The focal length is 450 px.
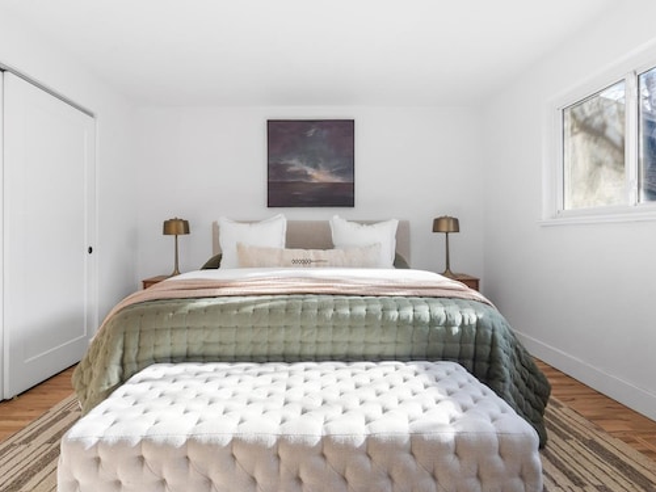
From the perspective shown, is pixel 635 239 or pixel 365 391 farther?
pixel 635 239

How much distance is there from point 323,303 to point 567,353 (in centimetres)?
213

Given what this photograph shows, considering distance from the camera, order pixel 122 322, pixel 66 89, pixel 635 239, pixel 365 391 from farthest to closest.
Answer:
pixel 66 89, pixel 635 239, pixel 122 322, pixel 365 391

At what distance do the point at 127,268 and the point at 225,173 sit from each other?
4.36 ft

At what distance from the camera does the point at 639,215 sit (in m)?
2.50

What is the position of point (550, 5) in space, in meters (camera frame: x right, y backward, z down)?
(1.29, -2.67, -1.40)

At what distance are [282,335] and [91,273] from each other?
7.96ft

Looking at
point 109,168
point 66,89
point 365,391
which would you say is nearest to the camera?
point 365,391

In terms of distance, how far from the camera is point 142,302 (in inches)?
80.8

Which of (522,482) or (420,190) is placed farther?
(420,190)

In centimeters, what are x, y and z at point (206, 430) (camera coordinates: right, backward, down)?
(-33, -121, 50)

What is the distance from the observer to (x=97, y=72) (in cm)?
356

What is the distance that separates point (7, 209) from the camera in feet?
8.55

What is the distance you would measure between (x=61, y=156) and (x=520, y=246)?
3.71 meters

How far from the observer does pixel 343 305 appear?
202cm

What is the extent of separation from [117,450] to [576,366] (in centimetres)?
295

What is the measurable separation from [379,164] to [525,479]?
146 inches

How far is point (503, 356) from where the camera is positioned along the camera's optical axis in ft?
6.32

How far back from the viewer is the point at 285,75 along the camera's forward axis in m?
3.70

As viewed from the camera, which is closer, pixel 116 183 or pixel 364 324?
pixel 364 324

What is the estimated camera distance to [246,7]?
261 cm

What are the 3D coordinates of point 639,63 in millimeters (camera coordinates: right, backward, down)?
(1749, -2592, -1026)

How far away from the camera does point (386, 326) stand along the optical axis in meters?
1.95
